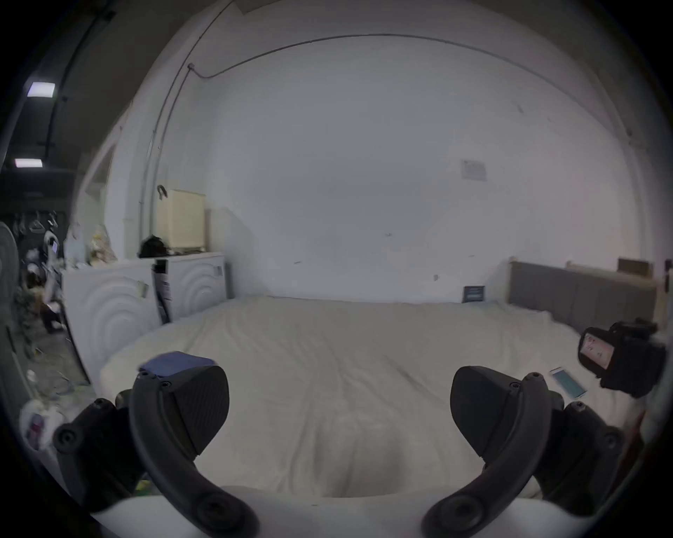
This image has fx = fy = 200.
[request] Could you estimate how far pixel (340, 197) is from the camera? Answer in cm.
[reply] Around 133 centimetres.
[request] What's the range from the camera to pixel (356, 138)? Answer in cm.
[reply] About 125 centimetres.
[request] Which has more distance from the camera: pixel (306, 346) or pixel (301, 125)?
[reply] Probably pixel (301, 125).
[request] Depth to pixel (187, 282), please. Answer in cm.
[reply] It's about 103 centimetres away.
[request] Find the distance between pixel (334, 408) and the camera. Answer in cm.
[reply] Close to 40 centimetres.
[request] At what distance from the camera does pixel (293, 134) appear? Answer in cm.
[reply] Looks like 133 centimetres.
